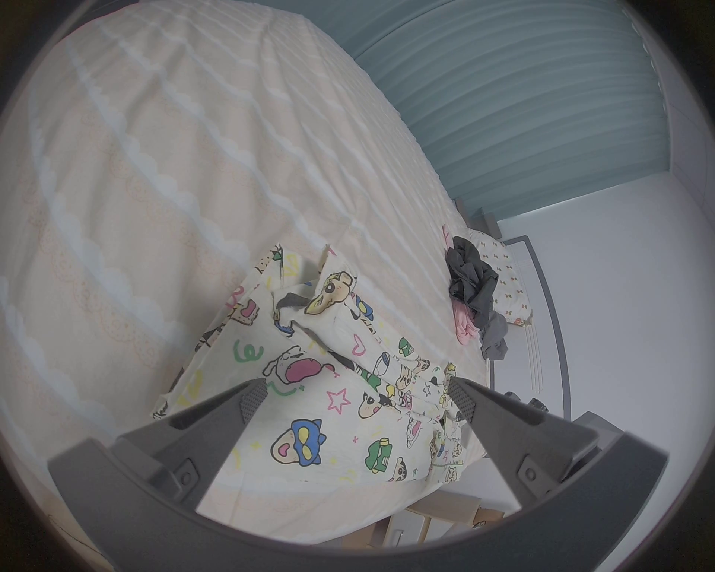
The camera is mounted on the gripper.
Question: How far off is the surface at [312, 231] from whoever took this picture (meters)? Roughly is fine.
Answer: It's 0.21m away.

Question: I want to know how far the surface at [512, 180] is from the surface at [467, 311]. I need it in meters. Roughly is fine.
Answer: Estimated: 1.43m.

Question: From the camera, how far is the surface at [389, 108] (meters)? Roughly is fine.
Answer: Maybe 0.69m.

